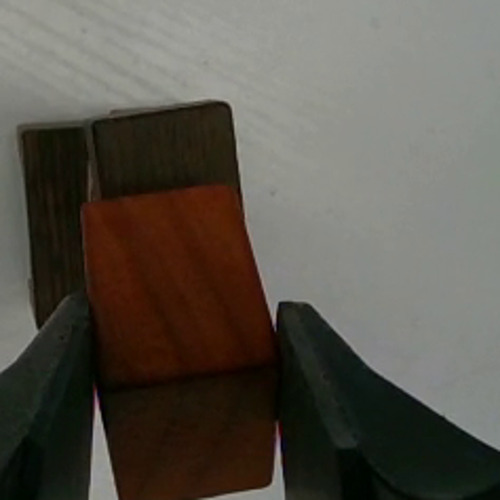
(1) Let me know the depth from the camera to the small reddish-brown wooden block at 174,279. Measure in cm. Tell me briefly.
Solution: 13.6 cm.
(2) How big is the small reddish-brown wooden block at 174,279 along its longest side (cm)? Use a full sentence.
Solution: I make the small reddish-brown wooden block at 174,279 about 5.4 cm.
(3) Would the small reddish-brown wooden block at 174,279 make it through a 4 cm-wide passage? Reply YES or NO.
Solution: YES.
